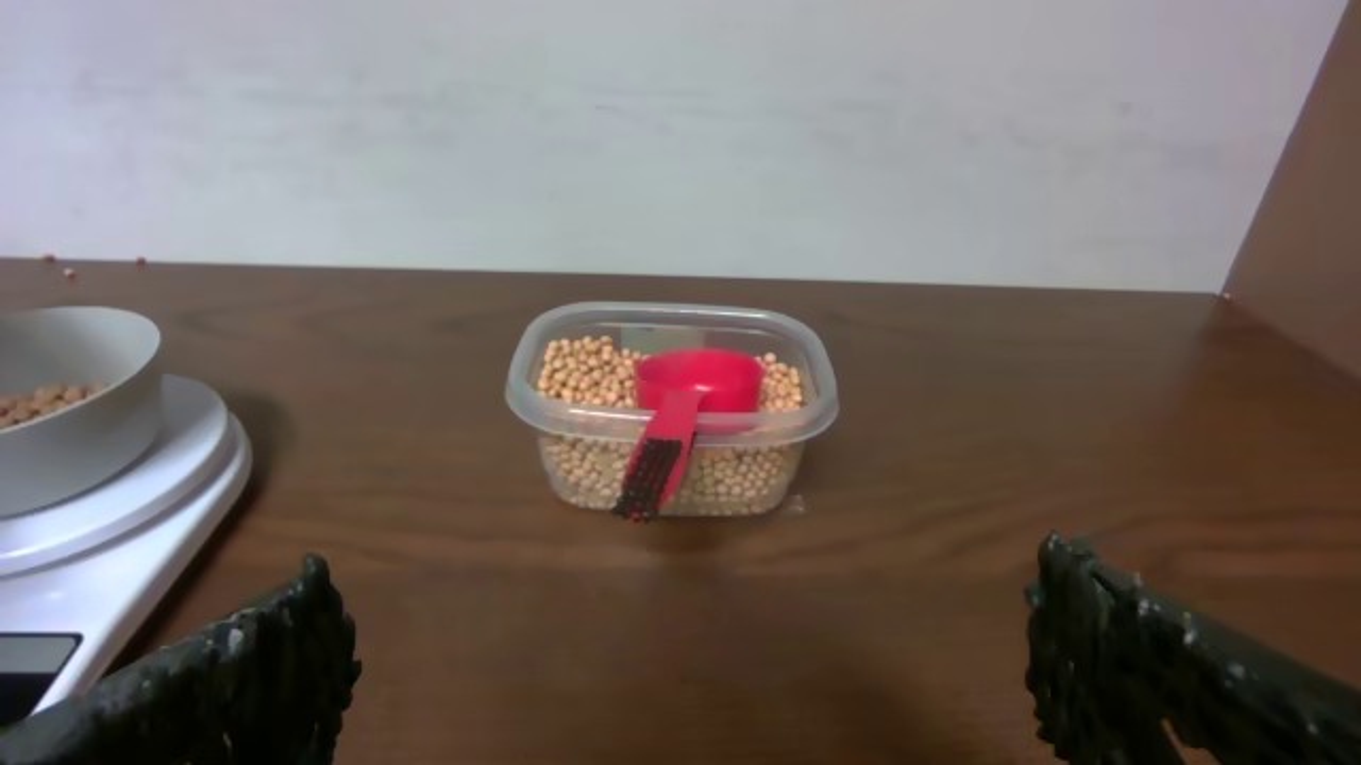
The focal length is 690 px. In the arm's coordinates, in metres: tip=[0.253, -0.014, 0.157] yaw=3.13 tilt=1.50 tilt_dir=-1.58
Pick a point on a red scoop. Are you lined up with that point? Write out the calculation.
Red scoop: pixel (692, 398)
Where the gripper would land if lowered straight down: below the image
Error right in the image ~ 0.010 m
Error up in the image ~ 0.204 m
Image right, in the arm's axes = (cos(yaw), sin(yaw)) = (cos(3.13), sin(3.13)) = (-1.000, 0.012)
Image up, in the arm's axes = (-sin(yaw), cos(yaw)) = (-0.012, -1.000)
Move = error right * image right + error up * image up = 0.010 * (-1.000, 0.012) + 0.204 * (-0.012, -1.000) = (-0.012, -0.204) m
New position = tip + move = (0.253, -0.014) + (-0.012, -0.204) = (0.241, -0.218) m
Length of the move = sqrt((-0.012)**2 + (-0.204)**2) = 0.204 m
Lined up (within 0.02 m)? 0.204 >= 0.02, so no
